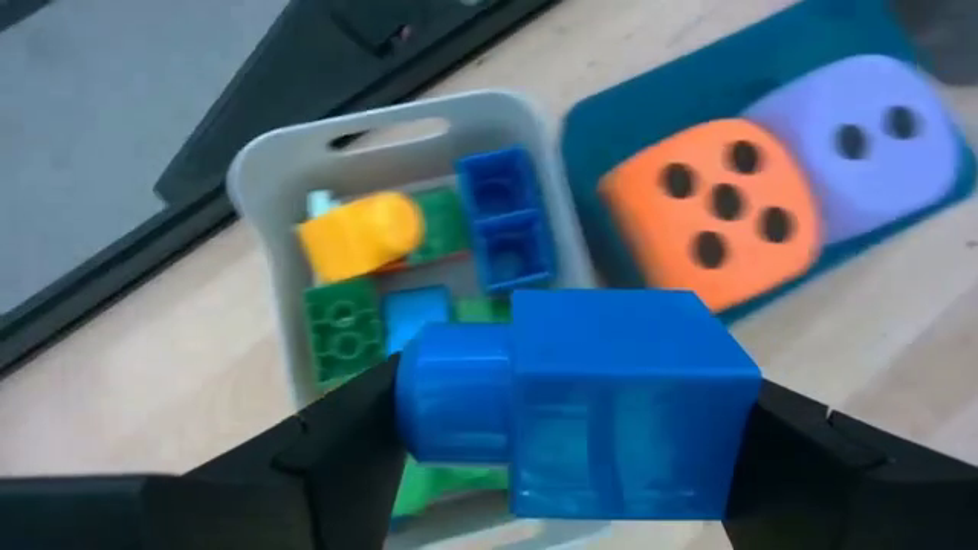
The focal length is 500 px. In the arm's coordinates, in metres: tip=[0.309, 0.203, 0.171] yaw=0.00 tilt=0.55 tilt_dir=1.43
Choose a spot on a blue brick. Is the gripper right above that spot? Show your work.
Blue brick: at (581, 405)
Spot straight below the gripper: (538, 366)
Offset right in the image ≈ 0.001 m
Offset up in the image ≈ -0.007 m
Image right, in the arm's axes = (cos(yaw), sin(yaw)) = (cos(0.00), sin(0.00)) = (1.000, 0.000)
Image up, in the arm's axes = (-sin(yaw), cos(yaw)) = (0.000, 1.000)
Move = offset right * image right + offset up * image up = 0.001 * (1.000, 0.000) + (-0.007) * (0.000, 1.000) = (0.001, -0.007) m
Target = tip + move = (0.309, 0.203) + (0.001, -0.007) = (0.310, 0.196) m
Distance to move = sqrt(0.001^2 + (-0.007)^2) = 0.007 m
Lined up (within 0.02 m)? 0.007 < 0.02, so yes
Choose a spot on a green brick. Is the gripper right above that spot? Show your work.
Green brick: at (344, 318)
Spot straight below the gripper: (538, 366)
Offset right in the image ≈ -0.070 m
Offset up in the image ≈ 0.025 m
Image right, in the arm's axes = (cos(yaw), sin(yaw)) = (cos(0.00), sin(0.00)) = (1.000, 0.000)
Image up, in the arm's axes = (-sin(yaw), cos(yaw)) = (0.000, 1.000)
Move = offset right * image right + offset up * image up = -0.070 * (1.000, 0.000) + 0.025 * (0.000, 1.000) = (-0.070, 0.025) m
Target = tip + move = (0.309, 0.203) + (-0.070, 0.025) = (0.239, 0.228) m
Distance to move = sqrt((-0.070)^2 + 0.025^2) = 0.074 m
Lined up (within 0.02 m)? 0.074 >= 0.02, so no
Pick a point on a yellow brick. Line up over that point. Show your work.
Yellow brick: at (359, 231)
Spot straight below the gripper: (538, 366)
Offset right in the image ≈ -0.060 m
Offset up in the image ≈ 0.061 m
Image right, in the arm's axes = (cos(yaw), sin(yaw)) = (cos(0.00), sin(0.00)) = (1.000, 0.000)
Image up, in the arm's axes = (-sin(yaw), cos(yaw)) = (0.000, 1.000)
Move = offset right * image right + offset up * image up = -0.060 * (1.000, 0.000) + 0.061 * (0.000, 1.000) = (-0.060, 0.061) m
Target = tip + move = (0.309, 0.203) + (-0.060, 0.061) = (0.249, 0.264) m
Distance to move = sqrt((-0.060)^2 + 0.061^2) = 0.086 m
Already lined up (within 0.02 m)? 0.086 >= 0.02, so no
